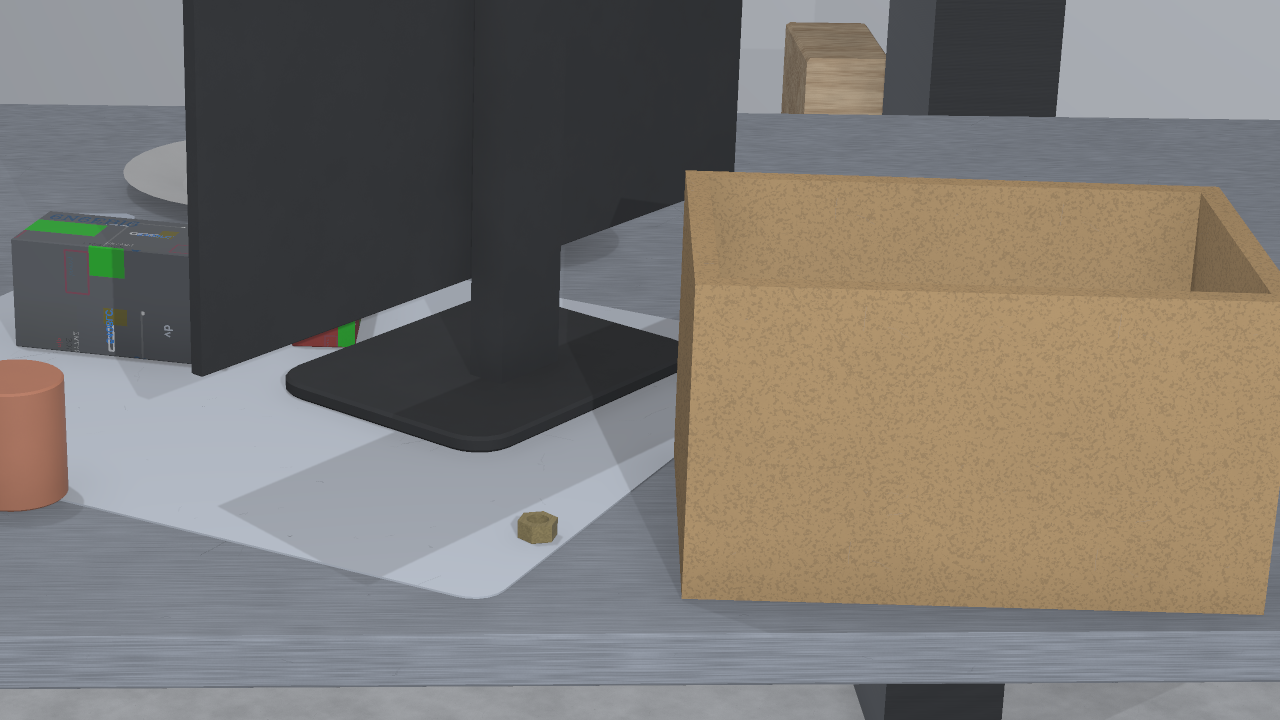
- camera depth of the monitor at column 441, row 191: 1.6 meters
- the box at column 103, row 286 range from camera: 1.7 meters
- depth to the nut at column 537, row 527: 1.5 meters
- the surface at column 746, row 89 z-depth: 4.4 meters
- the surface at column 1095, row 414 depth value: 1.4 meters
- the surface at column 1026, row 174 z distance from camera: 2.2 meters
